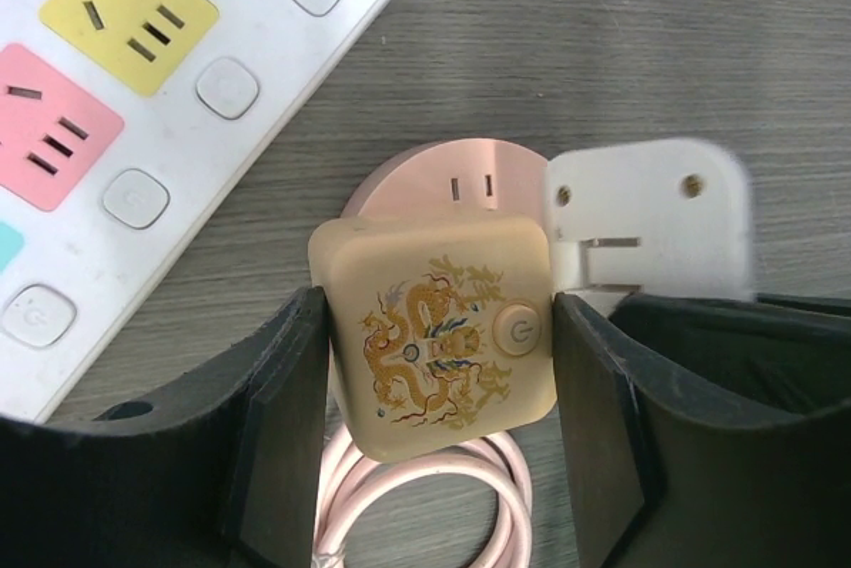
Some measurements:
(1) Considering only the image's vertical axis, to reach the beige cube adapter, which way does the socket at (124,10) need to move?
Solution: down
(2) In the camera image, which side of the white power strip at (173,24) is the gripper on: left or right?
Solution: right
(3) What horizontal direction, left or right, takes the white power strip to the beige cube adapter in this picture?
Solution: right
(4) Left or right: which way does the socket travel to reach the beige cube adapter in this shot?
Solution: right
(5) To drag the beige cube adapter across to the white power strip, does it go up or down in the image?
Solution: up
